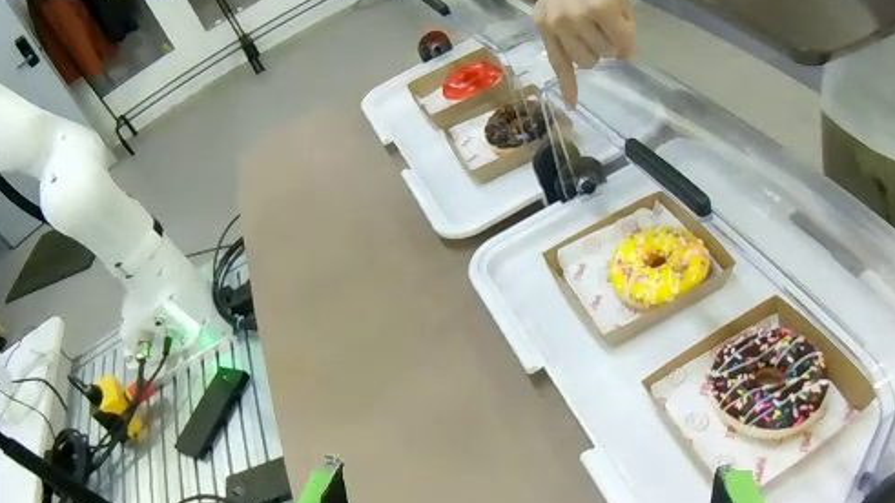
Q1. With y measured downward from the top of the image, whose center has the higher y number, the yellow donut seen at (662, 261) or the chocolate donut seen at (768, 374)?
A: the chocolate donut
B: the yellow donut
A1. A

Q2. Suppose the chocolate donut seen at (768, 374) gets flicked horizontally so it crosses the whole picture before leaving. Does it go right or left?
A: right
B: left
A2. B

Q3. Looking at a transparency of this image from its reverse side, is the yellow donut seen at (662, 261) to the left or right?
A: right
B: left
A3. B

